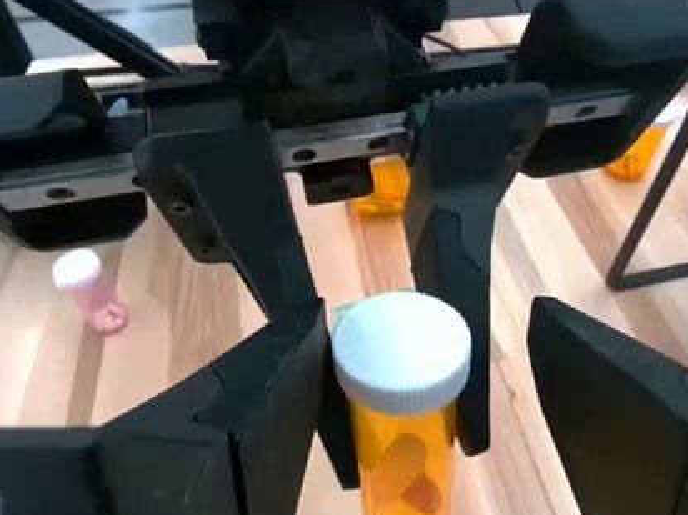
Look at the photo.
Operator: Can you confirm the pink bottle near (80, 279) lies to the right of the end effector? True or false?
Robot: false
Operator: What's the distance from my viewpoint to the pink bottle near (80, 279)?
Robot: About 32.3 centimetres from the camera.
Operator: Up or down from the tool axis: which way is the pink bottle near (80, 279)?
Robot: It's down.
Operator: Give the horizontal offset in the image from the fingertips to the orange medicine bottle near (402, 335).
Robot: Estimate: 0.6 centimetres to the left.
